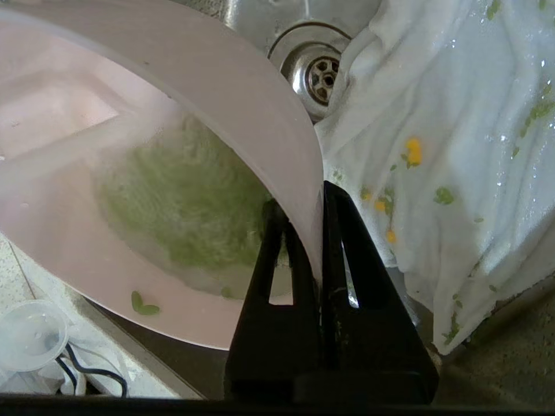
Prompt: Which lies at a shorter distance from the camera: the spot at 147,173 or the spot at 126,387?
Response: The spot at 147,173

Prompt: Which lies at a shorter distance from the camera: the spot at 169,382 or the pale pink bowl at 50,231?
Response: The pale pink bowl at 50,231

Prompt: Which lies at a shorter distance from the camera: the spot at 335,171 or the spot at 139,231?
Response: The spot at 139,231

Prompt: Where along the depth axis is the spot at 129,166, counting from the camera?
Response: 6.5 in

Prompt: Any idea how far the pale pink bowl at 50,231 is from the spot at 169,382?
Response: 9.9 in

